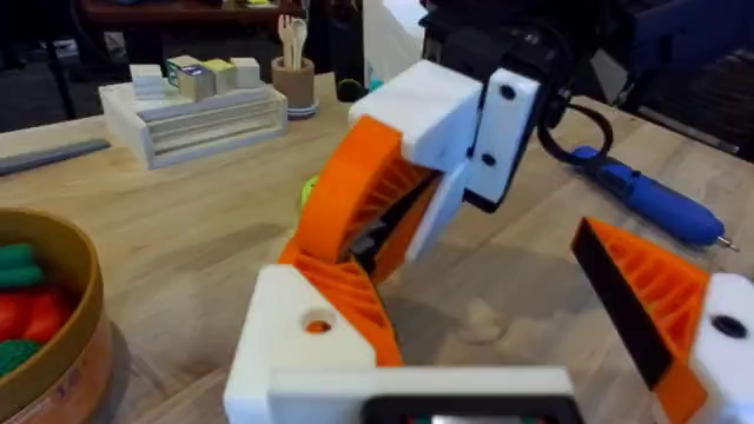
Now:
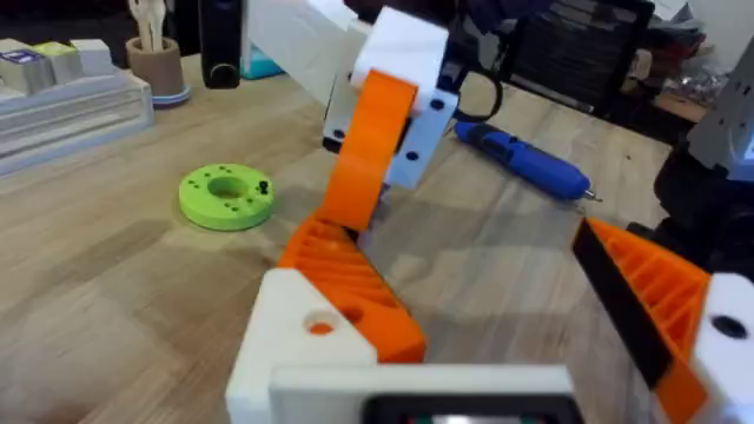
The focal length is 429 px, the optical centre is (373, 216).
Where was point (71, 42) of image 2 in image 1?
[231, 60]
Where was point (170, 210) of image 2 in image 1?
[292, 208]
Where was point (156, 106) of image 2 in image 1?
[290, 117]
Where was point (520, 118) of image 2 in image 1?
[646, 153]
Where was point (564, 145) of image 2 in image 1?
[697, 186]
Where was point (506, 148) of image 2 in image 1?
[626, 182]
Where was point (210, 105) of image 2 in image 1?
[334, 119]
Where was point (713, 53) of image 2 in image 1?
out of view
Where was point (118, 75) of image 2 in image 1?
[263, 89]
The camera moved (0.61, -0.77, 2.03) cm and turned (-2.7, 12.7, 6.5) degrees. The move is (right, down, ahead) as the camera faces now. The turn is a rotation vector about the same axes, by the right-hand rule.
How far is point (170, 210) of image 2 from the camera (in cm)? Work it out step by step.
Match in image 1: (292, 208)
Lens distortion: small
Without the rotation = (292, 208) rotated by (2.7, -12.7, -6.5) degrees = (186, 202)
Parallax in x = 186 − 170 = 16 px
Pixels from centre = 186 − 373 = -187 px
Depth = (focal length × move right − pixels from centre × move ahead) ÷ parallax = (429 × 0.61 − (-187) × 2.03) ÷ 16 = (261.69 − (-379.61)) ÷ 16 = 641.3 ÷ 16 = 40.1 cm
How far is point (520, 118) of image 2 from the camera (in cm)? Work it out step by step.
Match in image 1: (646, 153)
Lens distortion: small
Without the rotation = (646, 153) rotated by (2.7, -12.7, -6.5) degrees = (520, 117)
Parallax in y = 117 − 118 = -1 px, too small to triangulate
Estimated depth ≈ 78.4 cm
